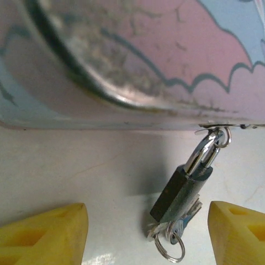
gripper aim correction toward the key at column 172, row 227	Right by 0.014 m, down by 0.030 m.
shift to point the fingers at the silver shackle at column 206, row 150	Right by 0.025 m, up by 0.023 m.
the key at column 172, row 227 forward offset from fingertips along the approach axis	0.016 m.
